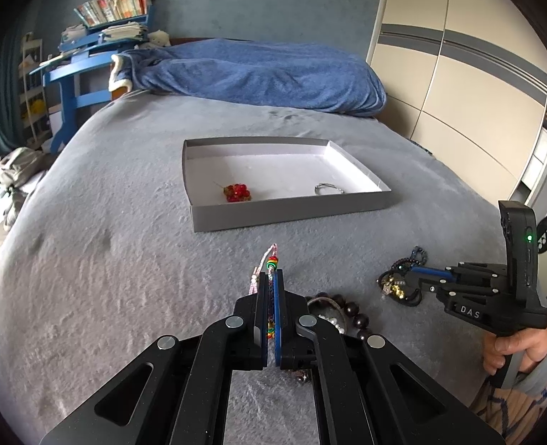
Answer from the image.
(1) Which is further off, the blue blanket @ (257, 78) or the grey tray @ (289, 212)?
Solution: blue blanket
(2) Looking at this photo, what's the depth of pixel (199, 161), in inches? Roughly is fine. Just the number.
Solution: 13
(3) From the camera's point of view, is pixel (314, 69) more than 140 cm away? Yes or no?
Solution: no
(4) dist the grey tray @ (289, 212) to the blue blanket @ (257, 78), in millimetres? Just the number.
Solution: 867
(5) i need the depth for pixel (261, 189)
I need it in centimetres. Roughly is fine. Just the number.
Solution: 31
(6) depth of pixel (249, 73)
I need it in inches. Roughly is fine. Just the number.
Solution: 32
